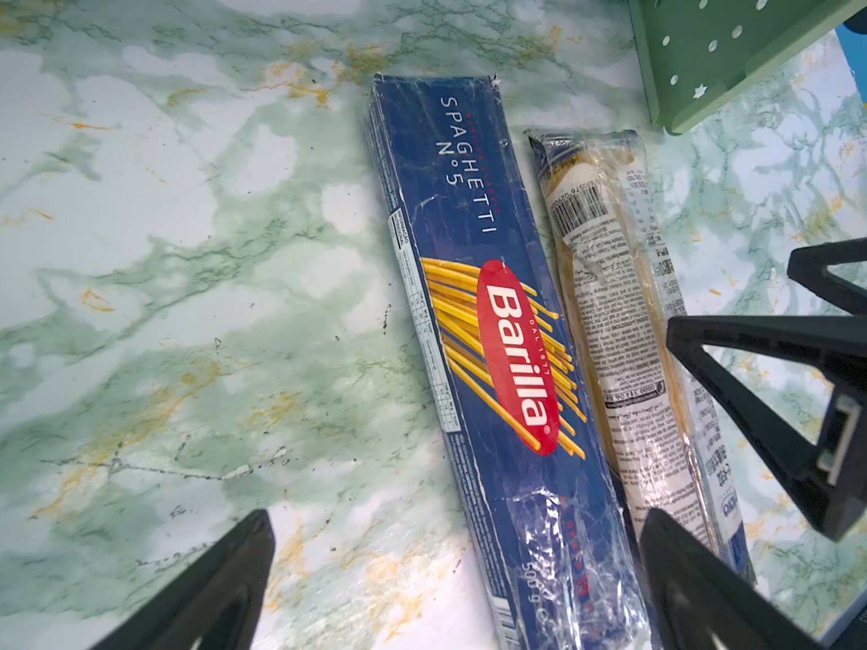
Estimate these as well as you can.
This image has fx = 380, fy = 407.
Query: What's the remaining forward stroke to the Barilla pack @ 508,388, in cm? Leave out the unit.
Result: 7.4
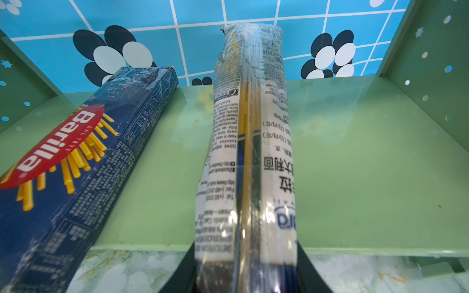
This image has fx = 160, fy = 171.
Query: What's the remaining forward stroke to the dark blue Barilla package @ 61,188, in cm? Leave out the unit.
Result: 1.6
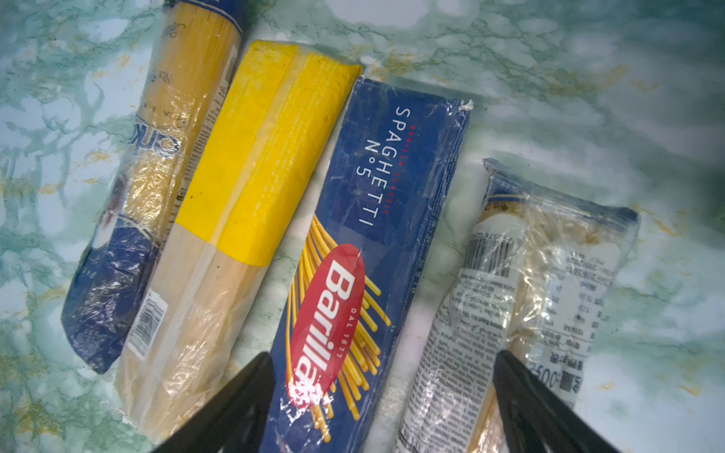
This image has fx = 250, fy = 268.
Query: What's the remaining forward stroke to the yellow-topped package @ 290,87, in cm? Leave out the unit.
Result: 13.2
